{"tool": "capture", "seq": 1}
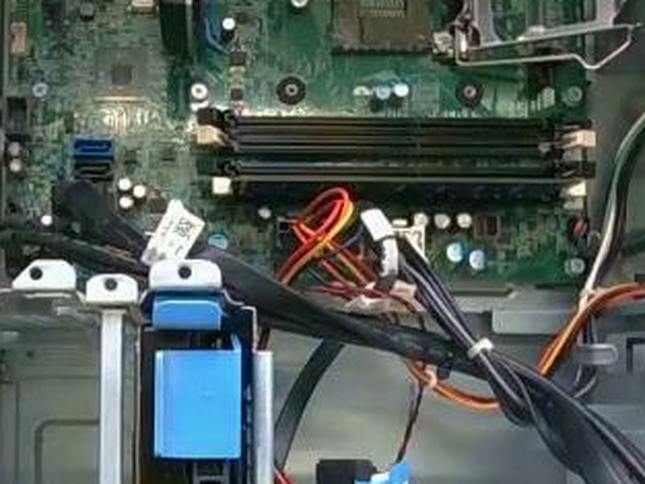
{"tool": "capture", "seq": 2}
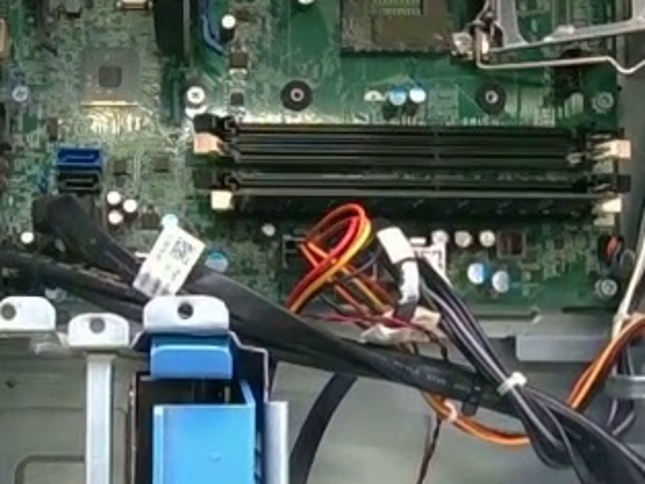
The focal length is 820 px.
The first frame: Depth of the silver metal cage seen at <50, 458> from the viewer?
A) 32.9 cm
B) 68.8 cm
A)
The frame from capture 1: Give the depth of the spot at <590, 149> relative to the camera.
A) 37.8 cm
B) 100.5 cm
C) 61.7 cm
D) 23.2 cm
A)
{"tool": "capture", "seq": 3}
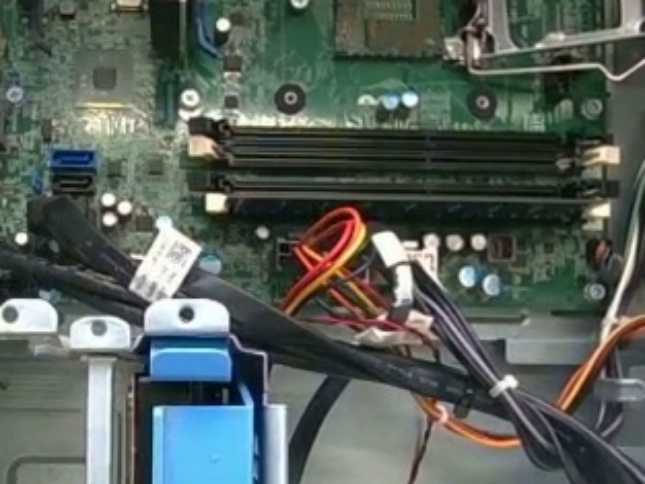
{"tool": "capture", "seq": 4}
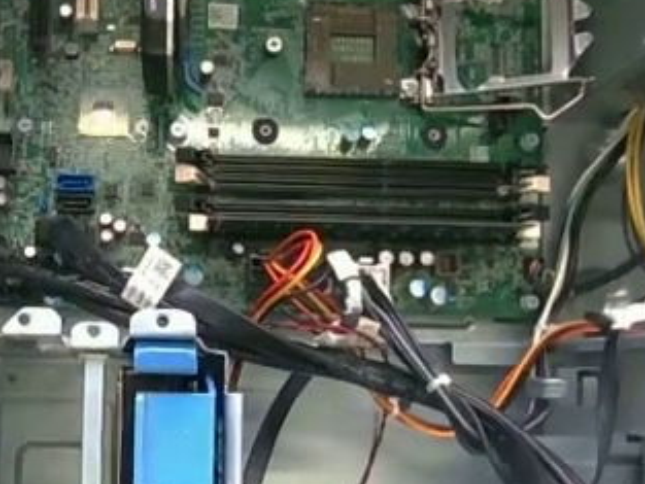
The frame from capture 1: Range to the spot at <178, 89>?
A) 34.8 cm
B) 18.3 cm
A)
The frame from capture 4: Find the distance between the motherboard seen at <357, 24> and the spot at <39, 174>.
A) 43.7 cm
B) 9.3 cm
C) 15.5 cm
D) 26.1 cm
C)
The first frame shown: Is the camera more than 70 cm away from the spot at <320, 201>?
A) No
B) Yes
A)
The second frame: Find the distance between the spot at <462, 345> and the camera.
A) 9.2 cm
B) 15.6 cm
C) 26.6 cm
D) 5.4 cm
C)
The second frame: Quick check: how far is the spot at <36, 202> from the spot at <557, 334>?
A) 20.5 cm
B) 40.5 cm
A)
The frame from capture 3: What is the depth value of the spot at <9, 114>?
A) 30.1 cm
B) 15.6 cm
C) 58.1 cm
A)
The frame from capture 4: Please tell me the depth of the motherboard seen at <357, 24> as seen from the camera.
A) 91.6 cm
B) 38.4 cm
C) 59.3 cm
B)
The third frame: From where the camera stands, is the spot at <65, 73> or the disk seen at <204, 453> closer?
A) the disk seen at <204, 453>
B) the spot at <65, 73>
A)
